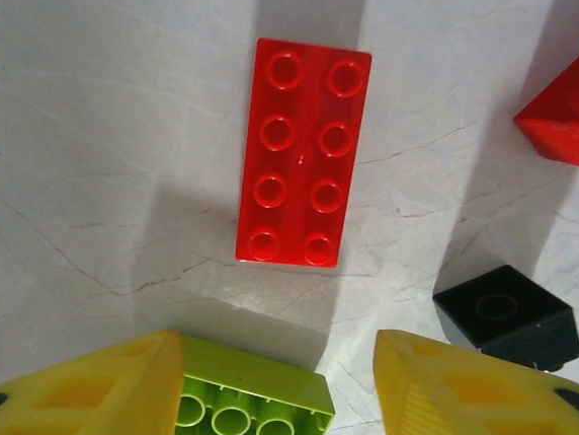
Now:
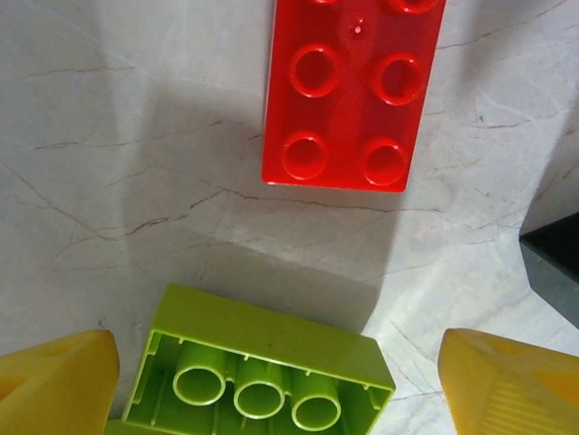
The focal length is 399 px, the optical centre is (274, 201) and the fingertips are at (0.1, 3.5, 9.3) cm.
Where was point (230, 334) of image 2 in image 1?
[210, 369]
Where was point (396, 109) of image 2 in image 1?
[325, 214]
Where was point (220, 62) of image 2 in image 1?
[208, 170]
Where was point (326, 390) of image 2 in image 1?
[283, 415]
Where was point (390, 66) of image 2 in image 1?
[320, 188]
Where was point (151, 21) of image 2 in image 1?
[160, 142]
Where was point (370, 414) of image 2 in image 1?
[317, 434]
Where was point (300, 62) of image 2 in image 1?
[260, 185]
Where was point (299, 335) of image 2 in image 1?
[263, 371]
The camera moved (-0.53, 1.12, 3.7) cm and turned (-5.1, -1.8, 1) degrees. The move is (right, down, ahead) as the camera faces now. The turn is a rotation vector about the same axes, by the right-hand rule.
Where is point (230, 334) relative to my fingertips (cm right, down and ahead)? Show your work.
Same point in image 1: (210, 369)
Lens distortion: small
With the camera's turn undone = (210, 369) rotated by (5.1, 1.8, -1) degrees = (227, 329)
Shift in y = 329 - 334 = -5 px, too small to triangulate
Estimated depth: about 10.1 cm
Right of the camera = (x - centre x) * depth / focal length = (230 - 274) * 10.1 / 399 = -1.1 cm
Down from the camera = (y - centre y) * depth / focal length = (334 - 201) * 10.1 / 399 = 3.4 cm
From the fingertips = (right, down, depth) - fingertips = (-1.1, 3.4, 10.1) - (0.1, 3.5, 9.3) = (-1.2, -0.1, 0.8) cm
Would the fingertips close on that exact spot? maybe
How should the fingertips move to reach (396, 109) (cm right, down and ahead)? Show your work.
Same point in image 1: (325, 214)
Lens distortion: small
With the camera's turn undone = (325, 214) rotated by (5.1, 1.8, -1) degrees = (338, 177)
Shift in y = 177 - 109 = 68 px
Pixels from centre = 177 - 201 = -24 px
Depth = (focal length * move down - pixels from centre * move ahead) / shift = (399 * 1.12 - (-24) * 3.7) / 68 = (446.88 - (-88.8)) / 68 = 535.68 / 68 = 7.9 cm
Right of the camera = (x - centre x) * depth / focal length = (396 - 274) * 7.9 / 399 = 2.4 cm
Down from the camera = (y - centre y) * depth / focal length = (109 - 201) * 7.9 / 399 = -1.8 cm
From the fingertips = (right, down, depth) - fingertips = (2.4, -1.8, 7.9) - (0.1, 3.5, 9.3) = (2.3, -5.3, -1.4) cm
Would the fingertips close on that exact spot? no
